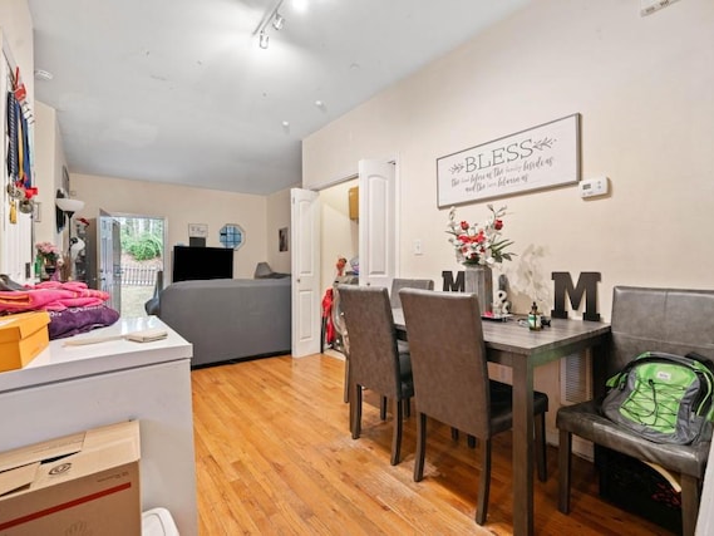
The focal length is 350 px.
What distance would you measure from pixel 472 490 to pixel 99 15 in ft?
11.5

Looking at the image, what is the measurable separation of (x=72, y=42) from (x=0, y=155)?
5.08ft

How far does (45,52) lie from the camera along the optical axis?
100 inches

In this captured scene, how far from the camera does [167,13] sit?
2.17m

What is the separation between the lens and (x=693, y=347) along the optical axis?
152cm

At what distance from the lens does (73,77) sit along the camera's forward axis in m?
2.89

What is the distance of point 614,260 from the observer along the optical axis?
1906 mm

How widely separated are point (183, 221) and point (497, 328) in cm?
633

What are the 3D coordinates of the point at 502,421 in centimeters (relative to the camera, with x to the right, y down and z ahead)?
(64, 67, 155)

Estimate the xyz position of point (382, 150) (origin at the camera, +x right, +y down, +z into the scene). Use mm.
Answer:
(234, -1117, 3316)

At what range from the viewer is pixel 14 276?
1.78 m

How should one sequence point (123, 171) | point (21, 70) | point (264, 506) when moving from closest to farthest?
1. point (264, 506)
2. point (21, 70)
3. point (123, 171)

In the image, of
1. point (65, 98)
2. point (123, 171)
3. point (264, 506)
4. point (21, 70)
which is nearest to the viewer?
point (264, 506)

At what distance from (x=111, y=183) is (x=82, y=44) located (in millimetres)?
4113

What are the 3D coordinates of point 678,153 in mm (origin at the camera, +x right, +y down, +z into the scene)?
(1535, -546, 1705)

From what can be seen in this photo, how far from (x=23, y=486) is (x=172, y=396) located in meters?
0.34

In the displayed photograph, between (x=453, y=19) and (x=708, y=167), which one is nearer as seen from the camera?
(x=708, y=167)

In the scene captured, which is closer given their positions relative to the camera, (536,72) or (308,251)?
(536,72)

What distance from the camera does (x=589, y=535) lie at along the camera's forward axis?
1.44 m

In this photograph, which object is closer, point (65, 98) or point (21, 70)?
point (21, 70)

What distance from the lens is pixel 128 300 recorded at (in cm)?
647

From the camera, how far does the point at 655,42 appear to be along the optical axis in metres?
1.76

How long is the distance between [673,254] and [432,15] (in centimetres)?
197
